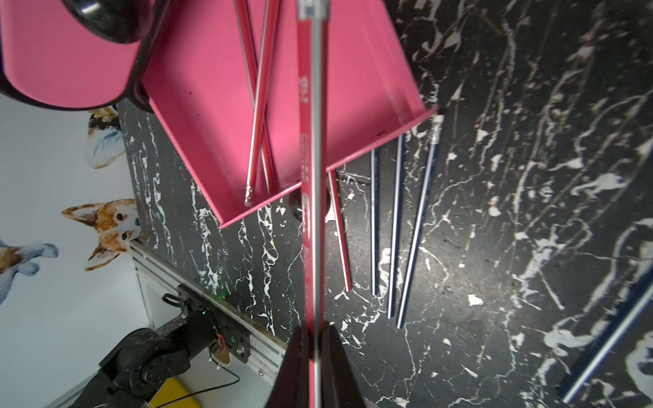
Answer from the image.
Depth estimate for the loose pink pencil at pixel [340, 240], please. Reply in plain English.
Along the camera's viewing axis, the loose pink pencil at pixel [340, 240] is 23.9 cm out.
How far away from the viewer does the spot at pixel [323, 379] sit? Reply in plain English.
Looking through the camera, the spot at pixel [323, 379] is about 6.7 cm away.
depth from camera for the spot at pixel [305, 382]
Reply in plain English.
The range from the camera to the spot at pixel [305, 382] is 6.4 cm.
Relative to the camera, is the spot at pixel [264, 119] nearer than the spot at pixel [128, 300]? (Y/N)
Y
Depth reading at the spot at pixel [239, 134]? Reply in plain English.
In camera coordinates, the spot at pixel [239, 134] has a depth of 18.8 cm.
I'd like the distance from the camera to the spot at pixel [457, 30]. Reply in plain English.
The distance from the camera to the spot at pixel [457, 30] is 15.4 cm.
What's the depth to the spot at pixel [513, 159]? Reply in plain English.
Seen from the camera, the spot at pixel [513, 159] lies at a depth of 15.7 cm.
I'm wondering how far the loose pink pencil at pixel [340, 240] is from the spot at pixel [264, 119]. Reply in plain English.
The vector from the spot at pixel [264, 119] to the loose pink pencil at pixel [340, 240] has a length of 13.3 cm.
